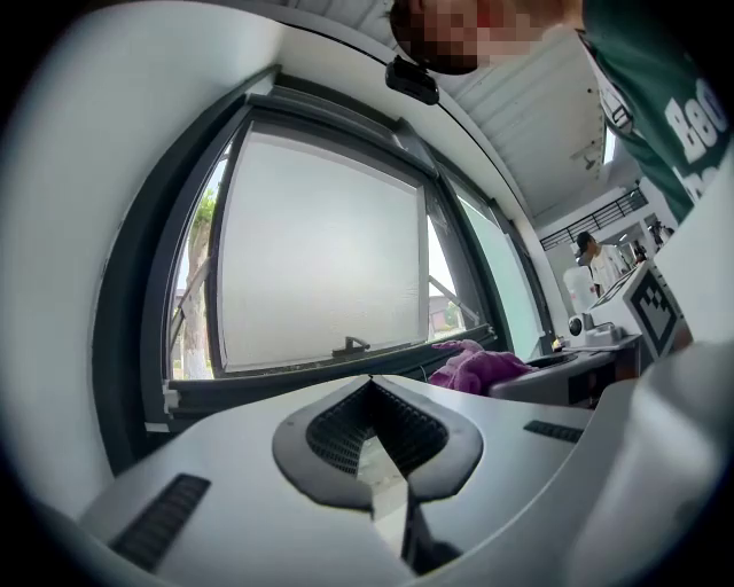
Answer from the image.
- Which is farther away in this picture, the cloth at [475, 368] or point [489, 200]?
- point [489, 200]
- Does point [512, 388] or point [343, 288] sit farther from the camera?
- point [343, 288]
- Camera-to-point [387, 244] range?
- about 67.4 cm
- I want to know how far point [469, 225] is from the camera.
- about 64.6 cm
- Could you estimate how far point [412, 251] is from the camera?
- about 75.0 cm
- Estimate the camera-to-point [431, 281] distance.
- about 77.1 cm
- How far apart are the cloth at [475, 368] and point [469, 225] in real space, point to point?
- about 72.5 cm
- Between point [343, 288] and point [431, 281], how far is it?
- about 42.9 cm
